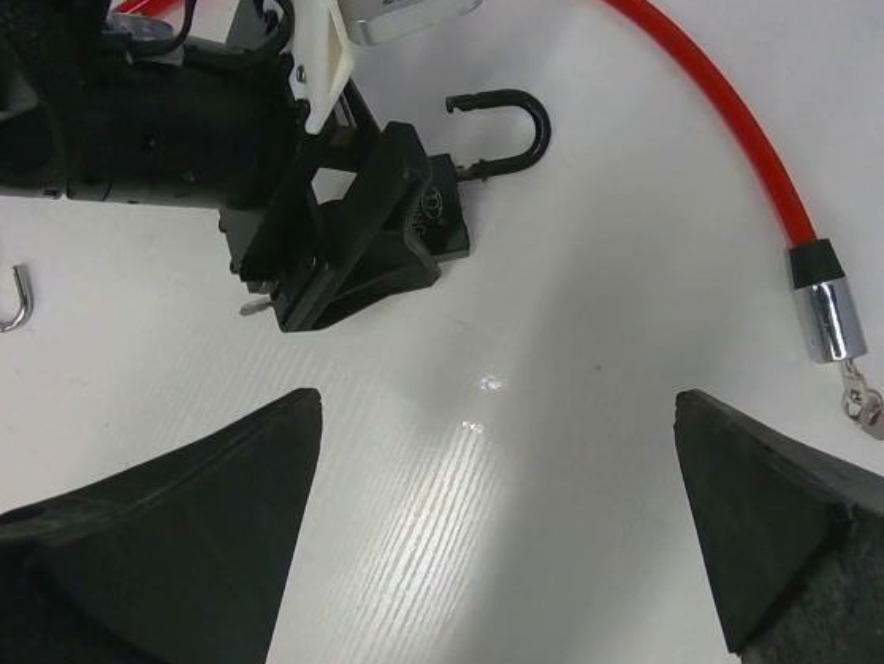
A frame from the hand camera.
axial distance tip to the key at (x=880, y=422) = 8.2 centimetres
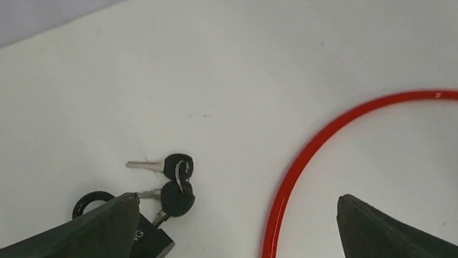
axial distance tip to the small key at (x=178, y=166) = 11.6 centimetres
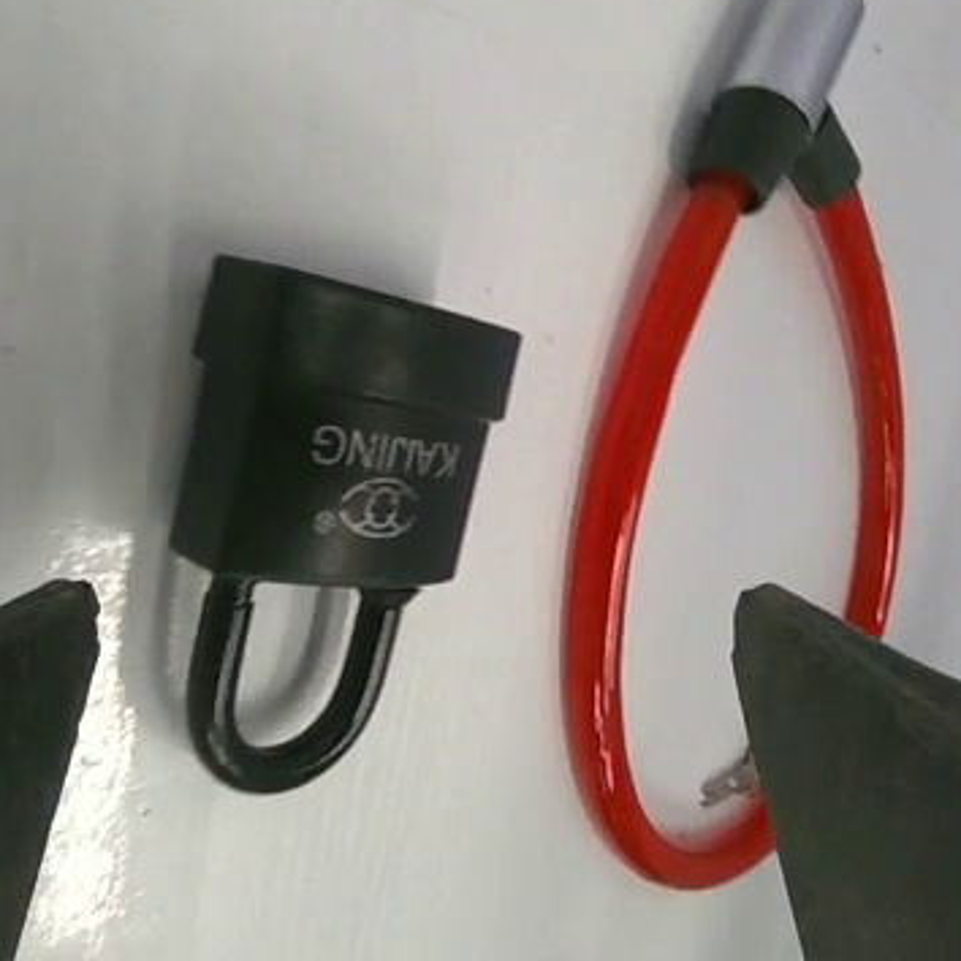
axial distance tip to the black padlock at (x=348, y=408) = 3.0 centimetres
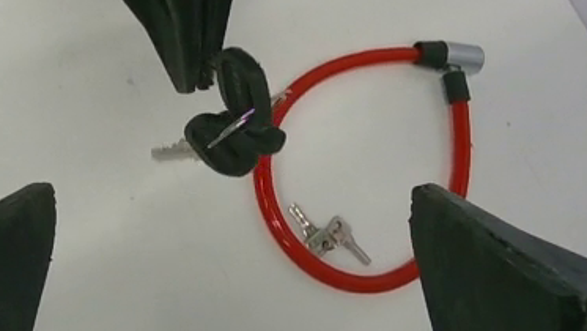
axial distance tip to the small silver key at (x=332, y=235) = 13.6 centimetres
